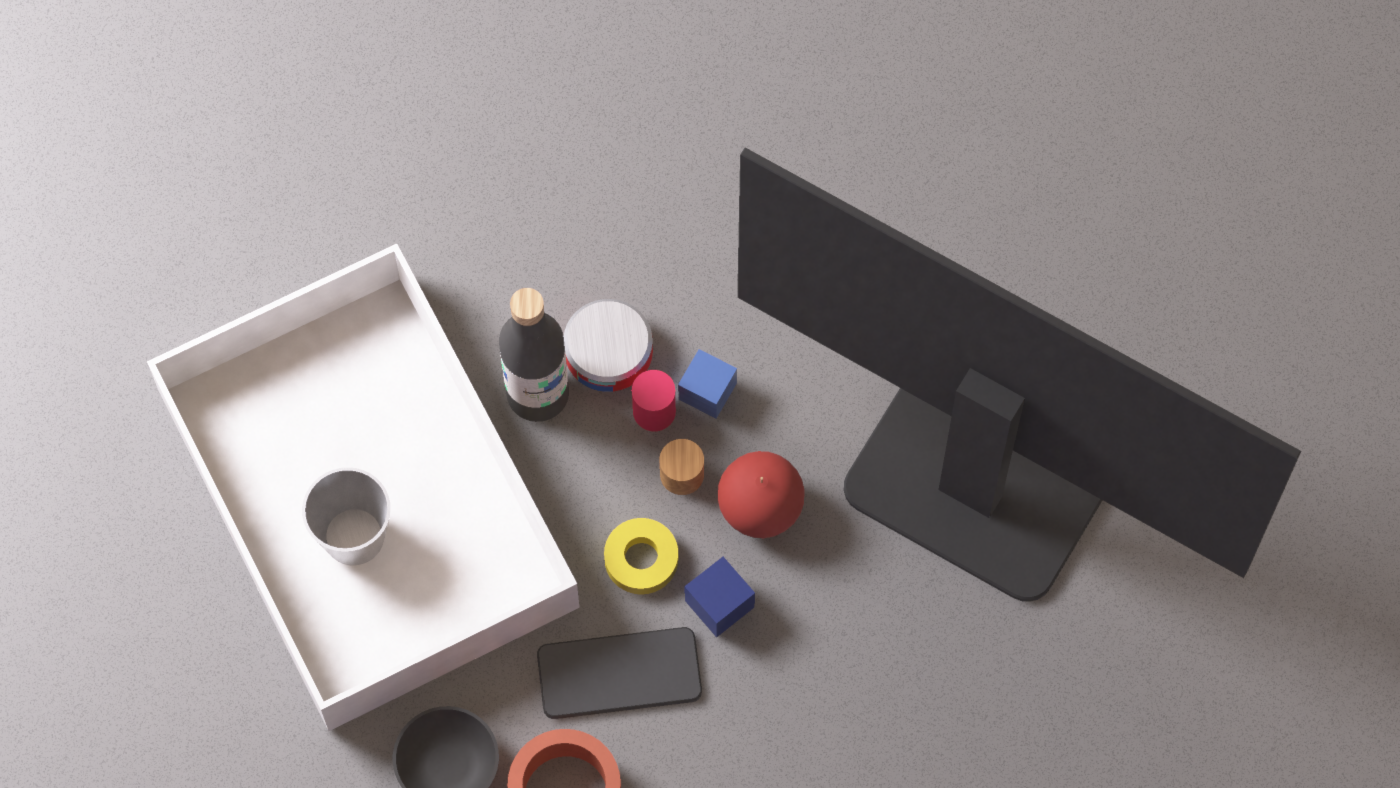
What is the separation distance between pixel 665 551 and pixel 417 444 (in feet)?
0.859

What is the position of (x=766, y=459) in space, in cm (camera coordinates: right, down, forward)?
(6.2, 6.1, 349.2)

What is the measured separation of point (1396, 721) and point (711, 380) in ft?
2.336

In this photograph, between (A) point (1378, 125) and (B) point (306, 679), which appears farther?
(A) point (1378, 125)

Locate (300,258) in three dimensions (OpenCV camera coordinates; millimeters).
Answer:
(-387, -131, 3637)

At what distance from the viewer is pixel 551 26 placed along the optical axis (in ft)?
12.212

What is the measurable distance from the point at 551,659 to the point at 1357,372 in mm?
820

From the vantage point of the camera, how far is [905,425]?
11.698 ft

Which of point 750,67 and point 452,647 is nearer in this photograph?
point 452,647

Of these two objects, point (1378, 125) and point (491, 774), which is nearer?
point (491, 774)

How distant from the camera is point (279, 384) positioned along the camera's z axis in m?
3.589

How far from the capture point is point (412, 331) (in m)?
3.607

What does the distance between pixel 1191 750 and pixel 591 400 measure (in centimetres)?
65.5

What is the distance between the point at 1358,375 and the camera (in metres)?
3.593

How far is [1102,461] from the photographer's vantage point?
3321mm

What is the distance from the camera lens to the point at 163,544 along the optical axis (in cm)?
353.7

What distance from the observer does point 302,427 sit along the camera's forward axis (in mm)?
3574

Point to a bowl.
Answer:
(445, 750)
